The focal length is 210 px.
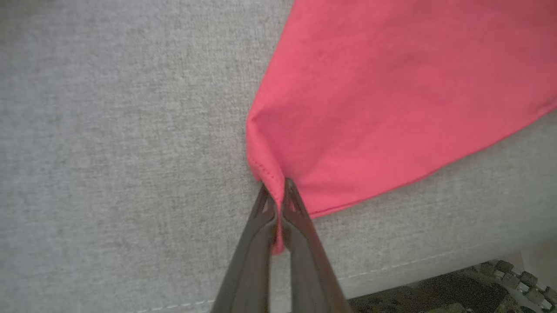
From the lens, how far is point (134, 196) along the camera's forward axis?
0.294ft

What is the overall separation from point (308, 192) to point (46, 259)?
0.390 ft

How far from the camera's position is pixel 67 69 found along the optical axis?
8.6 centimetres

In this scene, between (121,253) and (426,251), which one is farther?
(426,251)

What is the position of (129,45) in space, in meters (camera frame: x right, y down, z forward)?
(-0.065, -0.052, 0.090)

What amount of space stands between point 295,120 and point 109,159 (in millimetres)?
82

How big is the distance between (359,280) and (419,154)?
0.074 meters

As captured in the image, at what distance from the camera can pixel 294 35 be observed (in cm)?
9.5

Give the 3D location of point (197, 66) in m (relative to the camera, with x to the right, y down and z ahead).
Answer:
(-0.036, -0.044, 0.094)

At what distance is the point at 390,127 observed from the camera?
4.29 inches

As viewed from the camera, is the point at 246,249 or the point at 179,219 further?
the point at 179,219

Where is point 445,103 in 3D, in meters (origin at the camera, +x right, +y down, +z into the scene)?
(0.091, -0.034, 0.113)

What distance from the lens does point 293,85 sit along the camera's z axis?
0.095m

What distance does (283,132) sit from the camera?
0.098 m

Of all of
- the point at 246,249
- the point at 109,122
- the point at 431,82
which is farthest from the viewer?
the point at 431,82

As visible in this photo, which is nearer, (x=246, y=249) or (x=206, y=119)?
(x=246, y=249)

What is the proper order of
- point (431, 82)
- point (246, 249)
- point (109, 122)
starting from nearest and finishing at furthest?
point (246, 249) → point (109, 122) → point (431, 82)

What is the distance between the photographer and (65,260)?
87 mm

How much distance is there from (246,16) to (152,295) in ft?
0.452

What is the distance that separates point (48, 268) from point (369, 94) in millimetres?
166

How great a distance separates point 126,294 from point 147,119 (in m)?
0.080

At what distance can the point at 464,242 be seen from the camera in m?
0.124

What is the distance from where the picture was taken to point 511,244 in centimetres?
13.1
